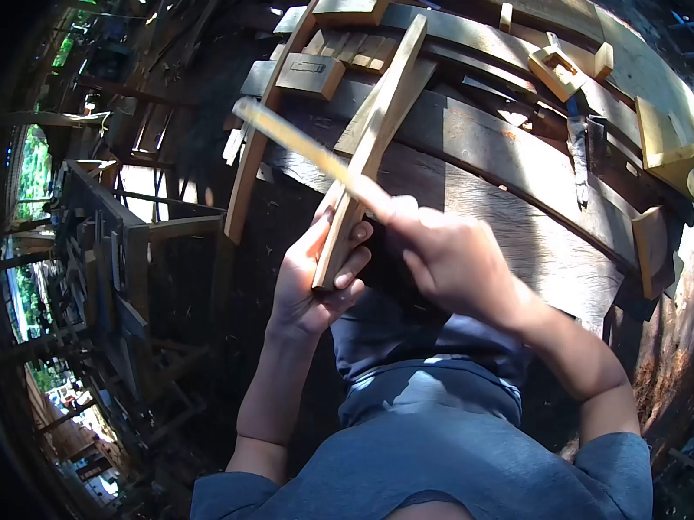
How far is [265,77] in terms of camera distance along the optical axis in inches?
15.68

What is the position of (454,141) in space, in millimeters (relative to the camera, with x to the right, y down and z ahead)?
(142, -161, 314)

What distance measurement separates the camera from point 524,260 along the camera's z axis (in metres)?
0.311

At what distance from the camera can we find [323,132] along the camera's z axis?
1.254 ft

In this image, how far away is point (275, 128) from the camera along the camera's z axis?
21.6cm

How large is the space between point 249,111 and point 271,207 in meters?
1.049

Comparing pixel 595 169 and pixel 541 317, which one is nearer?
pixel 541 317

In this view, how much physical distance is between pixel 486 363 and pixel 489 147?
314mm

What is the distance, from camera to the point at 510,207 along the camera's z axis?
1.008 ft

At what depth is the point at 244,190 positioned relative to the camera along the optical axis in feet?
1.341

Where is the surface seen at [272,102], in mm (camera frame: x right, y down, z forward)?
(-127, -255, 369)

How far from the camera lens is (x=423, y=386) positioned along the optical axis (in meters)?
0.319

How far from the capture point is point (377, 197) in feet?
0.703

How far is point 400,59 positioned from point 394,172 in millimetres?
159

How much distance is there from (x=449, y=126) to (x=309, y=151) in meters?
0.213

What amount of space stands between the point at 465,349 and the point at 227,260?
1182 millimetres

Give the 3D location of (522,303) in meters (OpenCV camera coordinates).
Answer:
(0.151, 0.038, 0.192)

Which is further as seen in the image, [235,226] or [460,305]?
[235,226]

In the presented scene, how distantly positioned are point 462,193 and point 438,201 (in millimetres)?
36

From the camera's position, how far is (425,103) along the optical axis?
32.2 centimetres

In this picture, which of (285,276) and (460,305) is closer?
(460,305)
